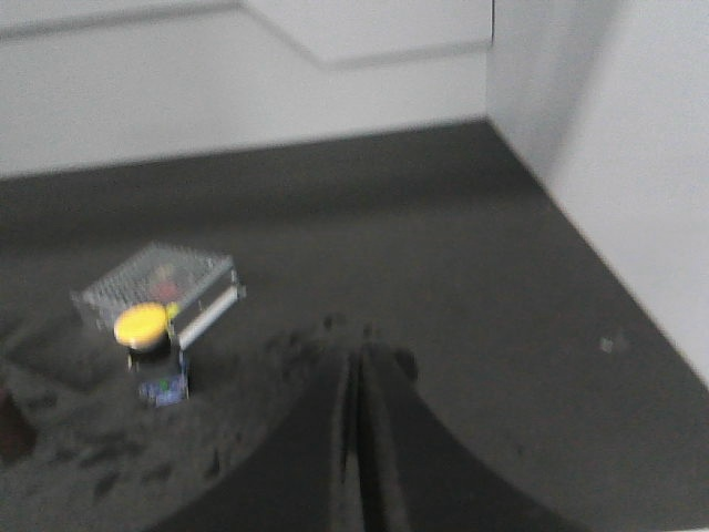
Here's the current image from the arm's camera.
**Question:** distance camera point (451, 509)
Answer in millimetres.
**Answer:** About 63 mm

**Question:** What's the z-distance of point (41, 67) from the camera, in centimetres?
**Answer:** About 86.3 cm

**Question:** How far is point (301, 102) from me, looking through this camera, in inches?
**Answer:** About 35.7 in

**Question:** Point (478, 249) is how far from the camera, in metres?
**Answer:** About 0.581 m

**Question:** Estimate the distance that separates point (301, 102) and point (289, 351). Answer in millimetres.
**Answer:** About 543 mm

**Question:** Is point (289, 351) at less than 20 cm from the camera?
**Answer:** No

